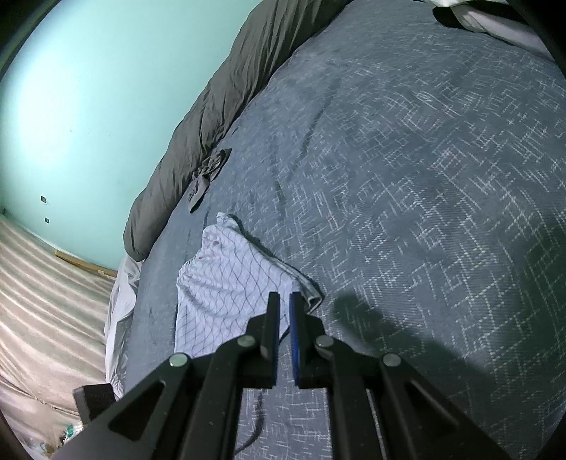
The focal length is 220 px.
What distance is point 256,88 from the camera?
0.58 meters

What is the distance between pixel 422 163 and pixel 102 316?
2347 millimetres

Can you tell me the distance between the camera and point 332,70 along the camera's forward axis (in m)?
0.28

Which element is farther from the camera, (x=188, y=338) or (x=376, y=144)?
(x=188, y=338)

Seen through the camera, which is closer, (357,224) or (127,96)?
(357,224)

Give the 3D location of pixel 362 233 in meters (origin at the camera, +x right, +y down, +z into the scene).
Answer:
(0.057, -0.006, 0.148)

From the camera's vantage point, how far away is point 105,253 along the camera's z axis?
1558mm

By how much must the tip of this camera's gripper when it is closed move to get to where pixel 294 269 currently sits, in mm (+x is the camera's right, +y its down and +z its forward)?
(9, -13, 62)

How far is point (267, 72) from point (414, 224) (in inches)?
27.82

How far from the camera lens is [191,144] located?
736 millimetres

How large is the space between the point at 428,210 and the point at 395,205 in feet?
0.08

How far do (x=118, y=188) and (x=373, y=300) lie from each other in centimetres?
159.5

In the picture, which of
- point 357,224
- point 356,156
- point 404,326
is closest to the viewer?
point 404,326

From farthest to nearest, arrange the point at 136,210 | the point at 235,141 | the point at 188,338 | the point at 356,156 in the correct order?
the point at 136,210 > the point at 235,141 > the point at 188,338 > the point at 356,156

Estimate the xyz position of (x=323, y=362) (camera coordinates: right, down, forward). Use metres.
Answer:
(0.015, 0.044, 0.071)

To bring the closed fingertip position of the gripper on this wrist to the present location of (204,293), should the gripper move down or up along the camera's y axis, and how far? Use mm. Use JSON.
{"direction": "down", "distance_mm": 36}

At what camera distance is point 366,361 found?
0.229 feet

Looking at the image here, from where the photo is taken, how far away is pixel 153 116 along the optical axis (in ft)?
2.83

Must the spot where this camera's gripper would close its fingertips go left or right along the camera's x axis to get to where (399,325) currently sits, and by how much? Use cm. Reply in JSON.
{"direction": "right", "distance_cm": 6.4}

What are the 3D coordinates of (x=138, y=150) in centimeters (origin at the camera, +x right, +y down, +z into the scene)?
(-84.3, -54.0, 98.1)

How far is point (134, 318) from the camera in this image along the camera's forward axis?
3.301ft

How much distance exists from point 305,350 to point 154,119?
127.1cm

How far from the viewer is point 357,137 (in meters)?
0.18

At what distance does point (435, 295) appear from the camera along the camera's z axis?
9.0cm

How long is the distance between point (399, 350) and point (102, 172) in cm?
164.0

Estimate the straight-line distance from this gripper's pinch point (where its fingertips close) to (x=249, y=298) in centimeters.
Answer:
9.5

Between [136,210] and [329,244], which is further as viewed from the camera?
[136,210]
